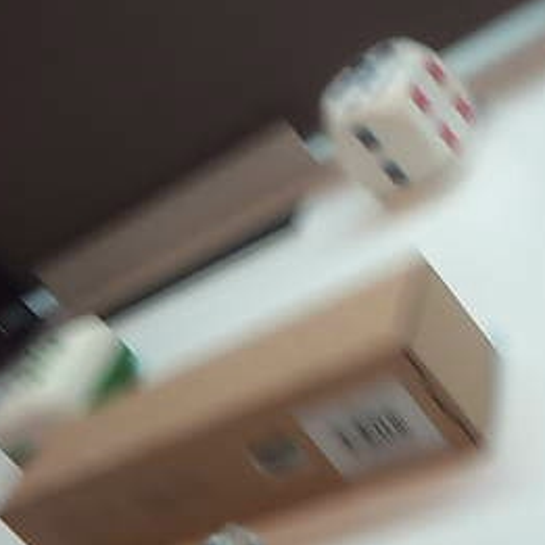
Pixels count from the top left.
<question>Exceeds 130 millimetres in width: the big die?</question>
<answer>no</answer>
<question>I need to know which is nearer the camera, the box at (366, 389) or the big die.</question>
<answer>the box</answer>
